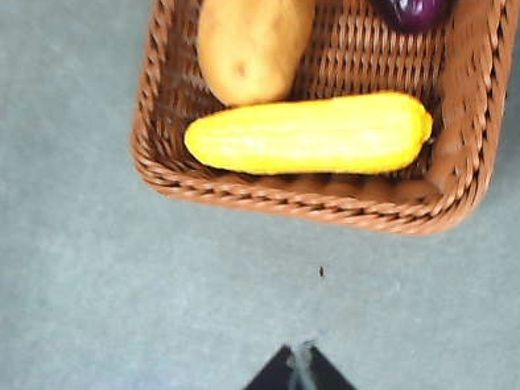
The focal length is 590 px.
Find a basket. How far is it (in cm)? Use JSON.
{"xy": [309, 204], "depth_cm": 30.5}
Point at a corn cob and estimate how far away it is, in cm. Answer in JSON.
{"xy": [309, 133], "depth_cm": 31.1}
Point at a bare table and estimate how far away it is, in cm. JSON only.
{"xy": [32, 193], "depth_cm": 41.3}
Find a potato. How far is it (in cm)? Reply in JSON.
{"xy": [255, 20], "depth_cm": 31.1}
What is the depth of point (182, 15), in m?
0.34
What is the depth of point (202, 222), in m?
0.38
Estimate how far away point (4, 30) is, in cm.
42.8
